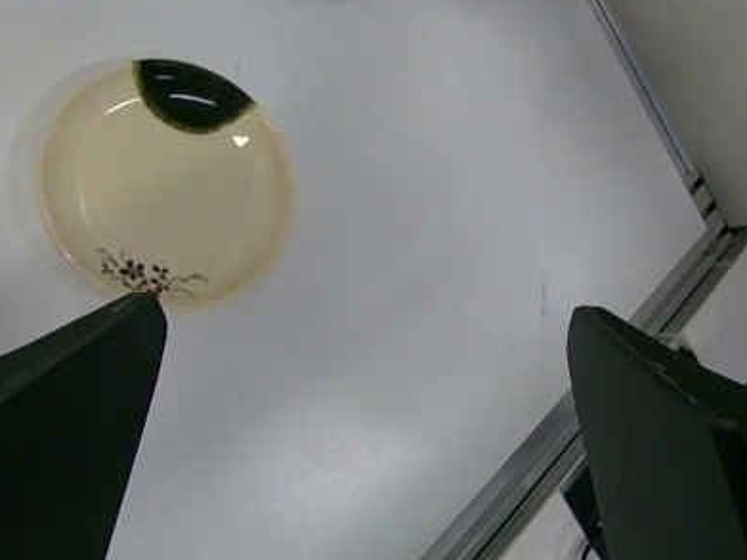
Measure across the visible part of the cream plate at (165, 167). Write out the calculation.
True size ≈ 15.0 cm
Edge pixels: (42, 154), (292, 210)
Apparent size = sqrt((292 - 42)^2 + (210 - 154)^2) = 256 px
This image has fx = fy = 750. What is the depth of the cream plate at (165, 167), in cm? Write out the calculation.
Depth = focal length * true size / apparent size = 750 * 15.0 / 256 = 43.9 cm
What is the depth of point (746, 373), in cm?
71.4
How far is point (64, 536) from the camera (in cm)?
10.8
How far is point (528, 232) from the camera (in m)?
0.606
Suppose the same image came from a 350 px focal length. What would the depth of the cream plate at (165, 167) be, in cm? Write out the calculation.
Depth = focal length * true size / apparent size = 350 * 15.0 / 256 = 20.5 cm
